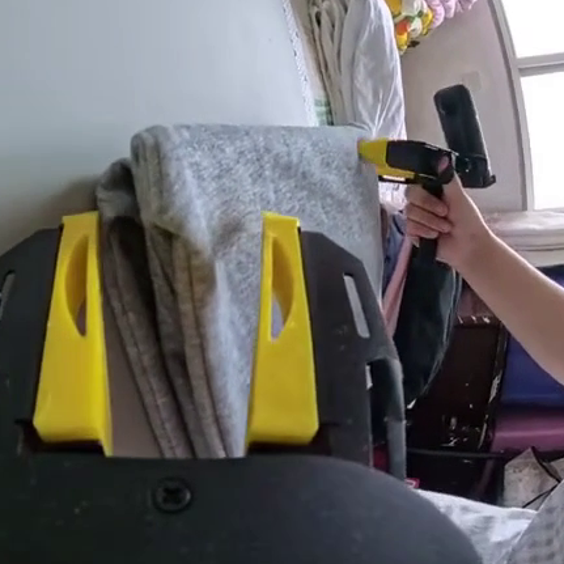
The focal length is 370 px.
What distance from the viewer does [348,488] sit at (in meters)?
0.058

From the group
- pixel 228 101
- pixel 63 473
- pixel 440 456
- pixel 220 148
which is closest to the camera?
pixel 63 473

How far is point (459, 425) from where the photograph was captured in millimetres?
1156

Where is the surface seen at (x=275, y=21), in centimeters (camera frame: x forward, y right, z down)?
(31.4, 0.7, -26.0)

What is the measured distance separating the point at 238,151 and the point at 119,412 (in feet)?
0.446

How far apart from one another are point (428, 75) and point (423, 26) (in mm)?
352

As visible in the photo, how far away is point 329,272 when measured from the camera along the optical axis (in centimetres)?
10.2

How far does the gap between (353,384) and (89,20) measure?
18.2cm

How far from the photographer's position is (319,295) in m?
0.096

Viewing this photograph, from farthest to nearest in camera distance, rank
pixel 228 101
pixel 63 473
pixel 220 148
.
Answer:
pixel 228 101
pixel 220 148
pixel 63 473

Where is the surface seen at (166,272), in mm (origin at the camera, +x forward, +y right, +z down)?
(132, -42, -3)

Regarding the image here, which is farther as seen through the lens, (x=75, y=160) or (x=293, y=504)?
(x=75, y=160)

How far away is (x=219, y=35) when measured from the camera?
0.224m

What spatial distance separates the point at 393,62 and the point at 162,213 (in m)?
0.518

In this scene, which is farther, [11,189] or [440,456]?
[440,456]

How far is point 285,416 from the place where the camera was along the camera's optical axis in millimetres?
72

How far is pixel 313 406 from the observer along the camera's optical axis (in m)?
0.074

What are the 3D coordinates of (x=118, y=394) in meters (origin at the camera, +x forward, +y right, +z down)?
(0.158, -0.073, 0.056)

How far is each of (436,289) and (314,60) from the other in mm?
363

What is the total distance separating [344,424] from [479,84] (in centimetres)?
159.7

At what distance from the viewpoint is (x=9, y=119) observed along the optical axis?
0.100 m

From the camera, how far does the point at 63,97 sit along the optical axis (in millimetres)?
120

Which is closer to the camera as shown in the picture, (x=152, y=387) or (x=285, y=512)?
(x=285, y=512)
